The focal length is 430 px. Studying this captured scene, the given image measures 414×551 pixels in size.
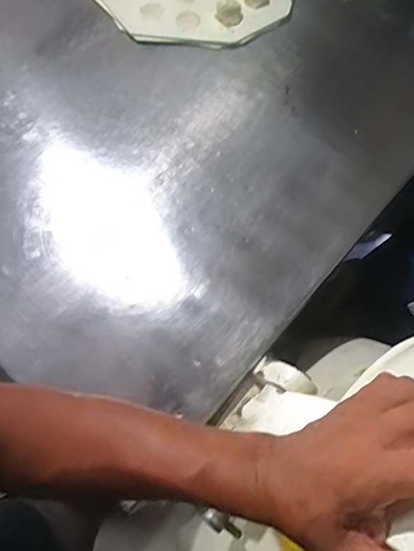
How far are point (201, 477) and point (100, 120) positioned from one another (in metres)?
0.53

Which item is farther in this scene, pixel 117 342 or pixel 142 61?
pixel 142 61

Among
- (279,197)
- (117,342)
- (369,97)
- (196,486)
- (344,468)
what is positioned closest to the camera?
(344,468)

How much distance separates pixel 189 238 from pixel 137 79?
306 millimetres

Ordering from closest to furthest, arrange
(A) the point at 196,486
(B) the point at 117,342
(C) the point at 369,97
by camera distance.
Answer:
1. (A) the point at 196,486
2. (B) the point at 117,342
3. (C) the point at 369,97

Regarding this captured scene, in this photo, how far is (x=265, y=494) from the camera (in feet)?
1.00

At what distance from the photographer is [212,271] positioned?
1.975ft

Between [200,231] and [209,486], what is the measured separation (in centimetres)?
36.8

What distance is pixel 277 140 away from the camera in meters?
0.68

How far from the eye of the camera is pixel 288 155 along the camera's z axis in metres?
0.67

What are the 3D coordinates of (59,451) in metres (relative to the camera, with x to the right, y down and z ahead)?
(-0.107, 0.123, 0.321)

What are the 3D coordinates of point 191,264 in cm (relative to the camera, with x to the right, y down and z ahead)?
(-2.4, -2.0, 60.1)

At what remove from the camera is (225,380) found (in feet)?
1.86

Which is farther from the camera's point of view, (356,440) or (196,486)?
(196,486)

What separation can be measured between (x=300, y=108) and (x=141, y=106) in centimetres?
26.5

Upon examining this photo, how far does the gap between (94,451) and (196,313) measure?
0.28 m

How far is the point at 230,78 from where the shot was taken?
69.1 centimetres

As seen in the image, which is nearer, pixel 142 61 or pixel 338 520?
pixel 338 520

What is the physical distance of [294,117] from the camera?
68.8 cm

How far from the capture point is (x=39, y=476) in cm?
31.9

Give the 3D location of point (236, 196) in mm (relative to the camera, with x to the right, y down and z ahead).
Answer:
(43, -125, 643)

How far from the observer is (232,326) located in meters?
0.58

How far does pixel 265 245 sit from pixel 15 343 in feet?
1.19
